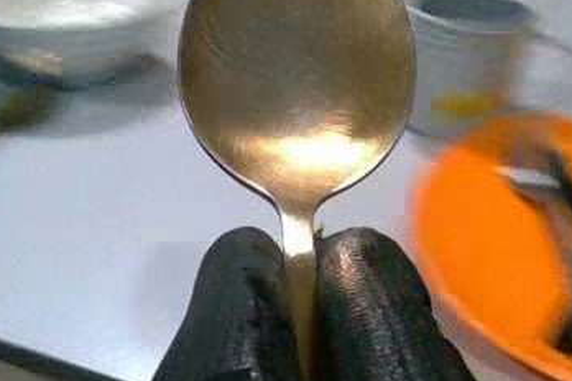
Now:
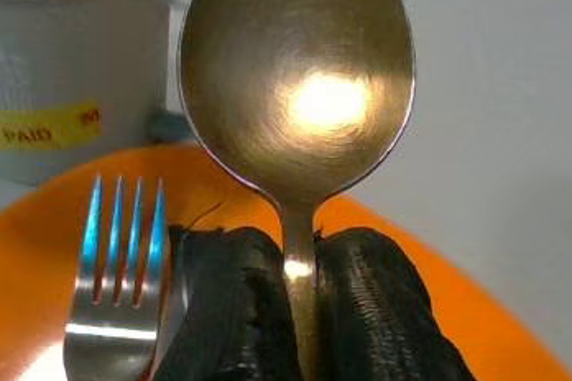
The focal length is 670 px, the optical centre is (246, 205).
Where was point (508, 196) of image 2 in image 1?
out of view
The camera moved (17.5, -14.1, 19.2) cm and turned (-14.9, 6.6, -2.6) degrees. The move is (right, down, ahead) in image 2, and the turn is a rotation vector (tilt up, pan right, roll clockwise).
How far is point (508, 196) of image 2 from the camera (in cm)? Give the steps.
Same point in image 1: out of view, so can't triangulate
Estimated depth ~ 25.2 cm
